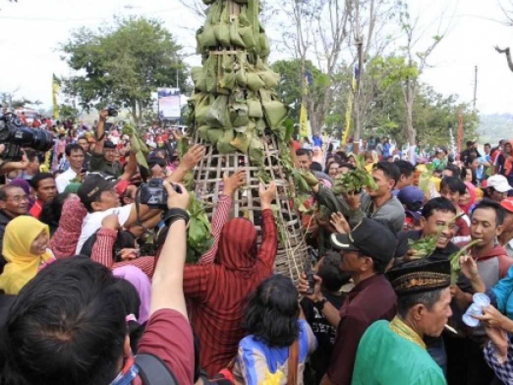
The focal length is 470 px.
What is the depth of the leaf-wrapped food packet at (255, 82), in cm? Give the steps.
Edges: (254, 72), (254, 91)
Physical size ≈ 12.3 cm
Apparent size = 91 - 72 = 19 px
Distance from the camera = focal length * physical size / apparent size = 470 * 12.3 / 19 = 304.3 cm
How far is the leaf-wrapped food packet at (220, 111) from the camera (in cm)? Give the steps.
Edges: (219, 95), (219, 126)
Physical size ≈ 20.1 cm
Apparent size = 126 - 95 = 31 px
Distance from the camera = focal length * physical size / apparent size = 470 * 20.1 / 31 = 304.7 cm
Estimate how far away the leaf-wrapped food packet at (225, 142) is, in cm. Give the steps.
Edges: (226, 129), (226, 153)
Physical size ≈ 15.0 cm
Apparent size = 153 - 129 = 24 px
Distance from the camera = focal length * physical size / apparent size = 470 * 15.0 / 24 = 293.8 cm
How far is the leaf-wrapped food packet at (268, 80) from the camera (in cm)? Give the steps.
Edges: (259, 75), (277, 75)
Physical size ≈ 12.7 cm
Apparent size = 277 - 259 = 18 px
Distance from the camera = focal length * physical size / apparent size = 470 * 12.7 / 18 = 331.6 cm
